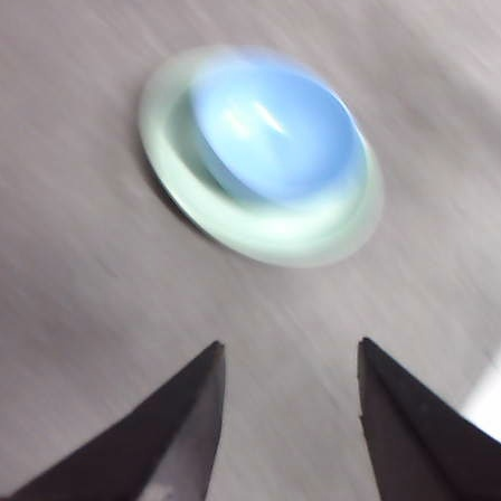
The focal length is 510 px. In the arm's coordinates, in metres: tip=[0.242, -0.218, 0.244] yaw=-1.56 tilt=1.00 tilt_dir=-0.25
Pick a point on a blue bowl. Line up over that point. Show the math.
Blue bowl: pixel (281, 142)
Going straight down, the gripper lands at: (154, 485)
Error right in the picture ~ 0.067 m
Error up in the picture ~ 0.275 m
Picture right, in the arm's axes = (cos(yaw), sin(yaw)) = (cos(-1.56), sin(-1.56)) = (0.011, -1.000)
Picture up, in the arm's axes = (-sin(yaw), cos(yaw)) = (1.000, 0.011)
Move = error right * picture right + error up * picture up = 0.067 * (0.011, -1.000) + 0.275 * (1.000, 0.011) = (0.276, -0.064) m
Goal = tip + move = (0.242, -0.218) + (0.276, -0.064) = (0.518, -0.282) m
Distance to move = sqrt(0.276**2 + (-0.064)**2) = 0.283 m
Lined up before the move (within 0.02 m)? 0.283 >= 0.02, so no
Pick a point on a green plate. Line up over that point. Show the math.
Green plate: pixel (313, 233)
Going straight down, the gripper lands at: (154, 485)
Error right in the picture ~ 0.103 m
Error up in the picture ~ 0.196 m
Picture right, in the arm's axes = (cos(yaw), sin(yaw)) = (cos(-1.56), sin(-1.56)) = (0.011, -1.000)
Picture up, in the arm's axes = (-sin(yaw), cos(yaw)) = (1.000, 0.011)
Move = error right * picture right + error up * picture up = 0.103 * (0.011, -1.000) + 0.196 * (1.000, 0.011) = (0.197, -0.101) m
Goal = tip + move = (0.242, -0.218) + (0.197, -0.101) = (0.439, -0.319) m
Distance to move = sqrt(0.197**2 + (-0.101)**2) = 0.221 m
Lined up before the move (within 0.02 m)? 0.221 >= 0.02, so no
